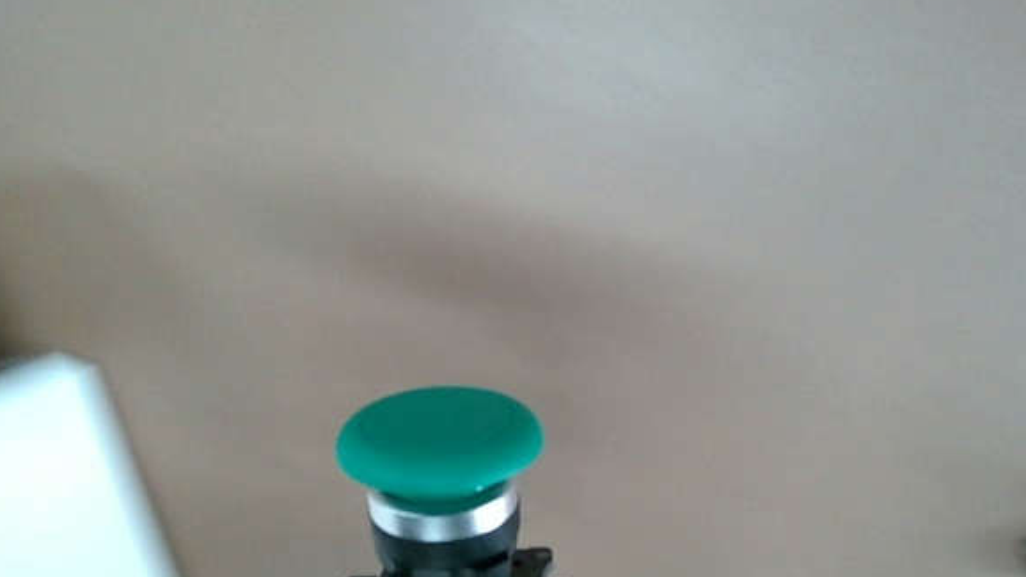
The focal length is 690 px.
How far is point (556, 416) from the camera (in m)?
0.366
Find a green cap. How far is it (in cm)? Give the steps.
Pixel: (428, 444)
Endpoints: (338, 450), (540, 450)
Apparent size = 540 - 338 = 202 px
Physical size ≈ 3.9 cm
Distance from the camera = focal length · physical size / apparent size = 690 · 3.9 / 202 = 13.3 cm
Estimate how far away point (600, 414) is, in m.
0.363
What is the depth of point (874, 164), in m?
0.313
